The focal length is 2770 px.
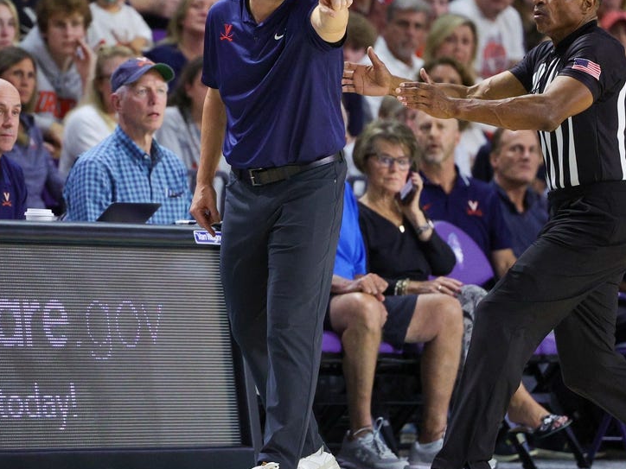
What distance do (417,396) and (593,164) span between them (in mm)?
5212

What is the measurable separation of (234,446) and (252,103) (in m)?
1.94

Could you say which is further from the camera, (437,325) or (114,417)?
(437,325)

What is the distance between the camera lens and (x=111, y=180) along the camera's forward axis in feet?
44.4

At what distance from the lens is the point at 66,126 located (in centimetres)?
1592

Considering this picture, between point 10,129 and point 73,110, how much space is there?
323 centimetres

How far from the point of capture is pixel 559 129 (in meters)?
10.4

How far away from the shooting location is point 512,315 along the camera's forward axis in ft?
33.5

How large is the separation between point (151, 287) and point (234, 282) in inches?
42.0

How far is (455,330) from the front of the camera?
549 inches

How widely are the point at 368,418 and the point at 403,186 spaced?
180 centimetres

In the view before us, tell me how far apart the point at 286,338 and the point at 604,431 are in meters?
5.28

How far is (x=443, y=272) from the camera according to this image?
14.8 m

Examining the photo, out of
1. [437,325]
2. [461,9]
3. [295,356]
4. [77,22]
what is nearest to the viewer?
[295,356]

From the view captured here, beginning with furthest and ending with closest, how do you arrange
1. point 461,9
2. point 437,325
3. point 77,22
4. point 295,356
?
1. point 461,9
2. point 77,22
3. point 437,325
4. point 295,356

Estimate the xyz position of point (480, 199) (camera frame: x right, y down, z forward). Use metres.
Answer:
(0.98, -0.21, 16.26)

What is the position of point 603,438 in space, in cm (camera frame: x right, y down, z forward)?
(156, 109, 1484)

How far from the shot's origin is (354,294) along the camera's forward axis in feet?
44.6

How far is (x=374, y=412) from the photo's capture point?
14567 millimetres

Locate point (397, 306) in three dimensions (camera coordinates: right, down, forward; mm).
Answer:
(426, 362, 13982)

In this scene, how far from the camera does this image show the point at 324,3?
31.5ft

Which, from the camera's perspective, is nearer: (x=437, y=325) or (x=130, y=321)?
(x=130, y=321)

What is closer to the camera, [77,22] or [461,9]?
[77,22]
